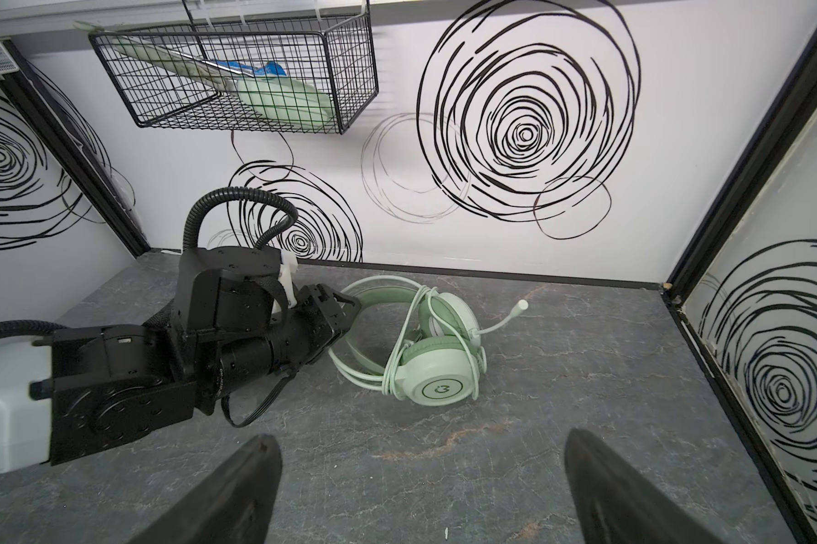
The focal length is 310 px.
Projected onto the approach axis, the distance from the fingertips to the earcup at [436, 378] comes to 0.18 m.
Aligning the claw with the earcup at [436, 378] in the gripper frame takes 0.02 m right and 0.16 m down.
